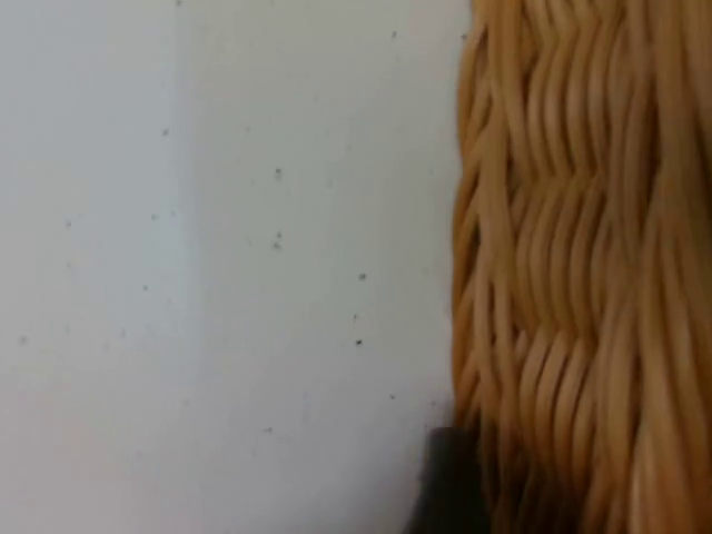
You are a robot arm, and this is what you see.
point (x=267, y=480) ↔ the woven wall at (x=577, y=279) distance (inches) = 2.4
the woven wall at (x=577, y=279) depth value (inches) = 4.2
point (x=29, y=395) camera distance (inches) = 3.8
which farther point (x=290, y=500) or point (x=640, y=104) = point (x=290, y=500)
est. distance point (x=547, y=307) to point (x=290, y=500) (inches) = 2.2
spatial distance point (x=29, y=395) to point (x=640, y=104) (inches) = 3.8
